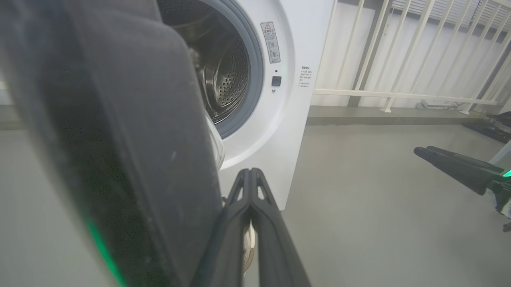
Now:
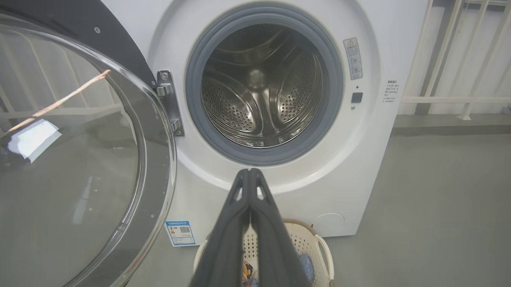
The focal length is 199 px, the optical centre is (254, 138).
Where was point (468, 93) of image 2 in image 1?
[390, 89]
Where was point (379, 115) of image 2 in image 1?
[295, 98]
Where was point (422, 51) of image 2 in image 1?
[355, 49]
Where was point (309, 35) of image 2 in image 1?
[228, 15]
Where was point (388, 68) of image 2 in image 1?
[302, 55]
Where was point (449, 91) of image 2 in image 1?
[375, 86]
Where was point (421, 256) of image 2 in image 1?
[337, 224]
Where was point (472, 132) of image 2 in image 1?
[391, 122]
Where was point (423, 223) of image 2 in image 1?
[341, 197]
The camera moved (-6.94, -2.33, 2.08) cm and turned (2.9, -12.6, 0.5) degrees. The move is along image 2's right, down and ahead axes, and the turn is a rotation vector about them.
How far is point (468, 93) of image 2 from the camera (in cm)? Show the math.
Same point in image 1: (390, 89)
Lens distortion: too large to triangulate
Depth by eye ≈ 127.6 cm
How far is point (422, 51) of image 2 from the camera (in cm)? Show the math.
Same point in image 1: (355, 49)
Lens distortion: too large to triangulate
Depth by eye ≈ 121.2 cm
